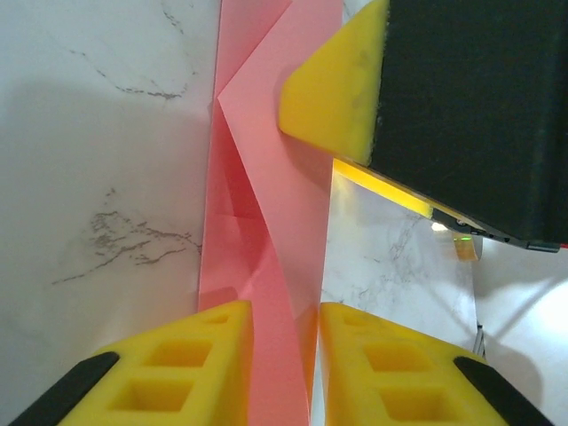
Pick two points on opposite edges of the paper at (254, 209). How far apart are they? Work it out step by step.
Actual span: about 3.8 cm
Edges: (205, 205), (328, 215)
Apparent span = sqrt((328 - 205)^2 + (215 - 205)^2) = 123 px
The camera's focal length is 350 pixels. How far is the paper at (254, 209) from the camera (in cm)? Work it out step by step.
Distance from the camera = focal length * actual span / apparent span = 350 * 3.8 / 123 = 10.8 cm
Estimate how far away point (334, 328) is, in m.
0.076
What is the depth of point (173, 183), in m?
0.093
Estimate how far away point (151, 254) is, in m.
0.086
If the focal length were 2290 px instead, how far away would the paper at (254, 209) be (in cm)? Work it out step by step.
Distance from the camera = focal length * actual span / apparent span = 2290 * 3.8 / 123 = 70.7 cm
